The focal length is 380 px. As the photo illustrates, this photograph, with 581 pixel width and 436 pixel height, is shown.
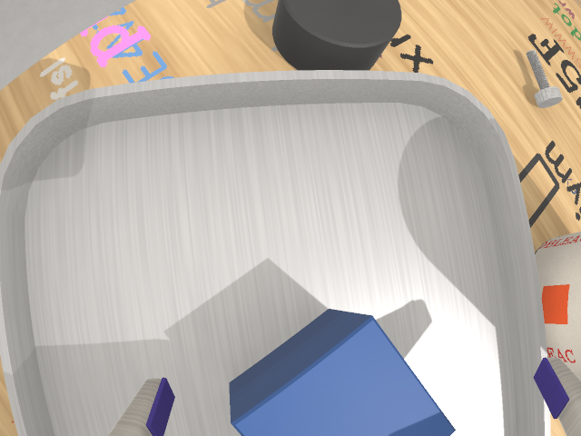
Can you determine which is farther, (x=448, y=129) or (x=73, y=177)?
(x=448, y=129)

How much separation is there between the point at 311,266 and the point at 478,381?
82 mm

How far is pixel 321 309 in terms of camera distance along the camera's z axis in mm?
124

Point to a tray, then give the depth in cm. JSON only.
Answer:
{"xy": [260, 244], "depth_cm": 12.4}

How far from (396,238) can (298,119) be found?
5.5 centimetres

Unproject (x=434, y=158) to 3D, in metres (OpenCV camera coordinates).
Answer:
(0.056, -0.023, 0.141)

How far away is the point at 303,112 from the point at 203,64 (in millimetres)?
43

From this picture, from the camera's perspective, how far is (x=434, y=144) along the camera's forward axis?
0.143 meters

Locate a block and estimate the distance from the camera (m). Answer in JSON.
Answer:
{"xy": [335, 386], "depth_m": 0.080}

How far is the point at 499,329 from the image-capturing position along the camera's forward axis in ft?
0.436

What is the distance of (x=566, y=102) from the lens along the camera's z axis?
0.169 m

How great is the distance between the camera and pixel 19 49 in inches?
39.04

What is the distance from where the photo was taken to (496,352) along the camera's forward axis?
0.131 metres

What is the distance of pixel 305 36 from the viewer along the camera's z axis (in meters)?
0.121

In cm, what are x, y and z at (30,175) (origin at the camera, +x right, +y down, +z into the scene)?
(-9.1, -1.4, 11.2)

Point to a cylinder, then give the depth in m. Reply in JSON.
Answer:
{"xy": [334, 32], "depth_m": 0.118}

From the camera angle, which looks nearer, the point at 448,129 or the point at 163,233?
the point at 163,233

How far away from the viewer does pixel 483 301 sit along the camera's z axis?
134 mm

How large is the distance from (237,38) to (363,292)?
0.108 m

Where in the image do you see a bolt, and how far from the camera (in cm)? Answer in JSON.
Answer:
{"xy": [546, 92], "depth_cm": 15.2}
